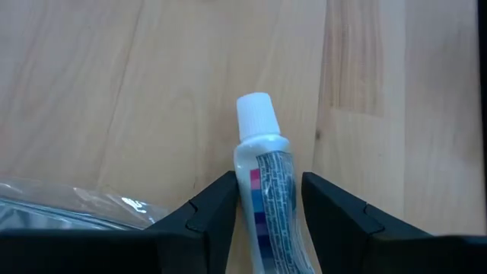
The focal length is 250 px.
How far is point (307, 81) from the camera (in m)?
0.122
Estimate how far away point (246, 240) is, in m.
0.106
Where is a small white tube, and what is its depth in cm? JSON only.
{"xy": [262, 157], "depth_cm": 9.2}
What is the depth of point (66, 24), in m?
0.113
